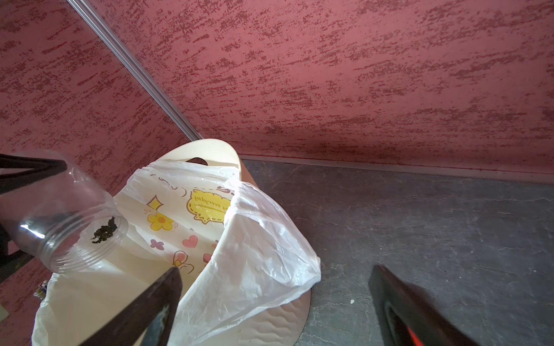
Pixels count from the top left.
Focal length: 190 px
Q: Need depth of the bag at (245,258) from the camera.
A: 171 mm
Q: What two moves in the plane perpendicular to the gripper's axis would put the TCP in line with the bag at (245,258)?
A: Left by 26 mm; down by 54 mm
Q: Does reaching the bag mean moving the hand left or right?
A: Left
